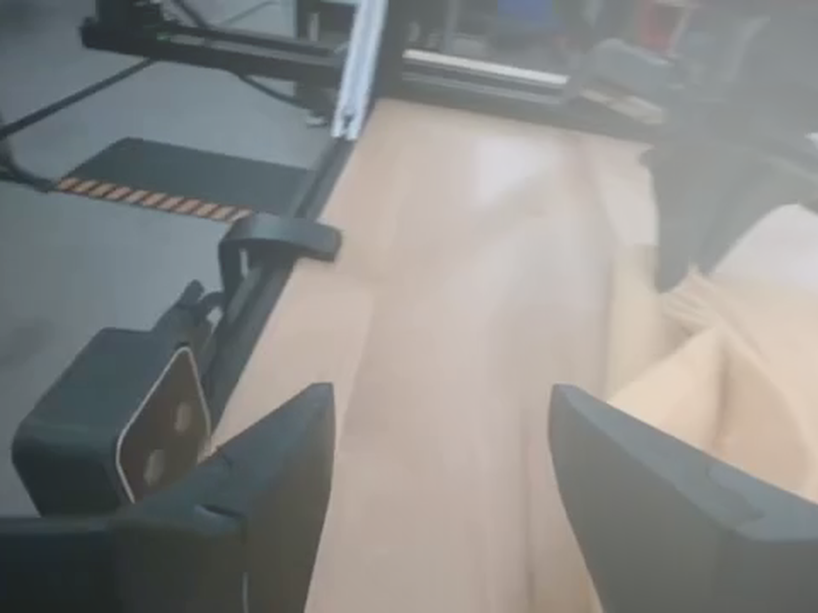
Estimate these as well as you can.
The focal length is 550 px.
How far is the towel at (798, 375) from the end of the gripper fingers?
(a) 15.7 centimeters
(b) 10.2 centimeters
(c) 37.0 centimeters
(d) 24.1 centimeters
d

